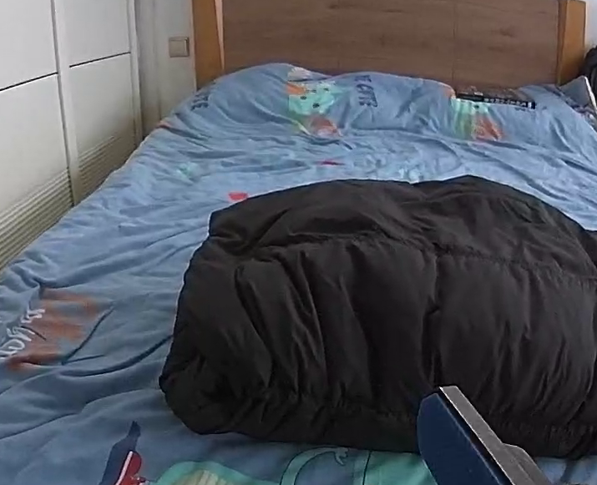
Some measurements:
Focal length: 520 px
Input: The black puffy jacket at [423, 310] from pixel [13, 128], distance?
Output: I'd say 115.4 cm.
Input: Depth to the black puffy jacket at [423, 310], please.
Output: Approximately 40.8 cm.
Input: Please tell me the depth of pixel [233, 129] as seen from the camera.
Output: 145.0 cm, roughly.
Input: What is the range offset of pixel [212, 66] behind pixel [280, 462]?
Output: 149.3 cm.
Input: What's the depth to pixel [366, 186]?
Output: Close to 56.9 cm.
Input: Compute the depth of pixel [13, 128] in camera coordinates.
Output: Depth: 114.1 cm.
